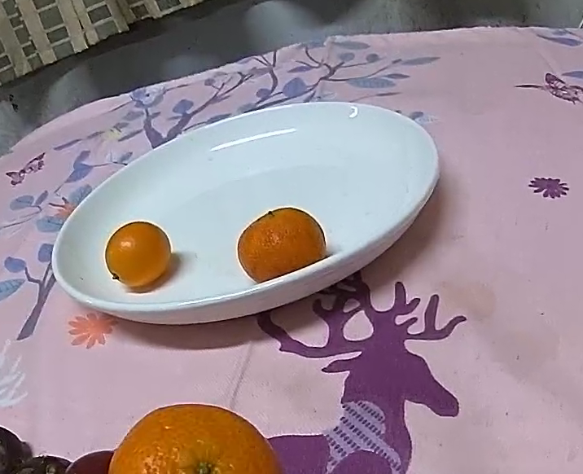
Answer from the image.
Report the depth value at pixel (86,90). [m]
1.168 m
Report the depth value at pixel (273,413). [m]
0.198 m
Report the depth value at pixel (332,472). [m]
0.169 m
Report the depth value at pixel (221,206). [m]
0.357 m
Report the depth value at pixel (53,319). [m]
0.294 m
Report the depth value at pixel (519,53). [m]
0.507 m
